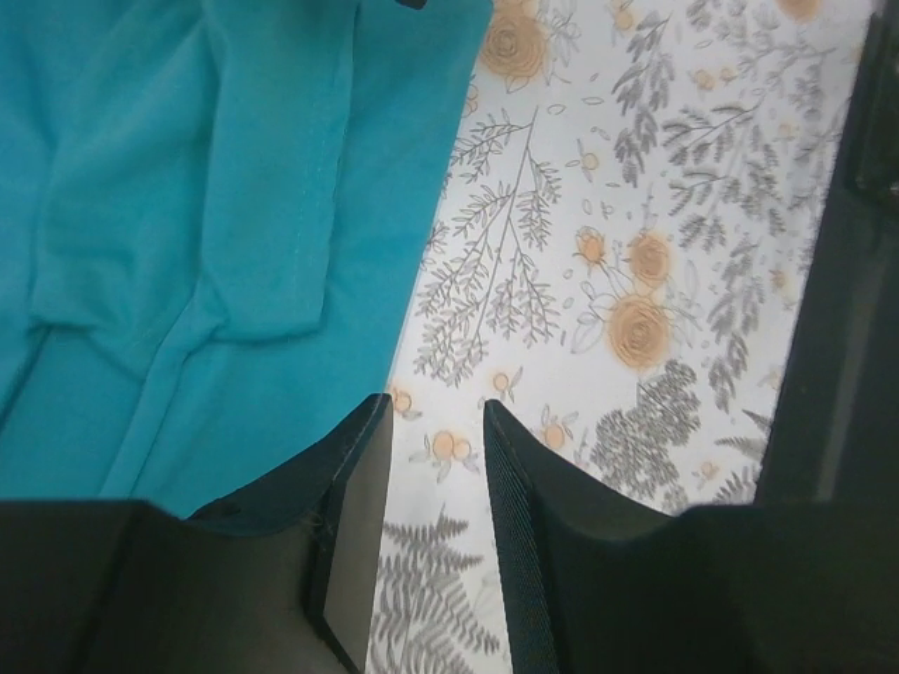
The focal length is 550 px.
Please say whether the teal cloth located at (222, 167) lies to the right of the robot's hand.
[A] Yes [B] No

B

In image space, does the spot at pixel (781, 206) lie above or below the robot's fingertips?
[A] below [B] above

B

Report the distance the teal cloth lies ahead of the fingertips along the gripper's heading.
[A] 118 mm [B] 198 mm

A

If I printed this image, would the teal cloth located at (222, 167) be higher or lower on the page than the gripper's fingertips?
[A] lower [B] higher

B

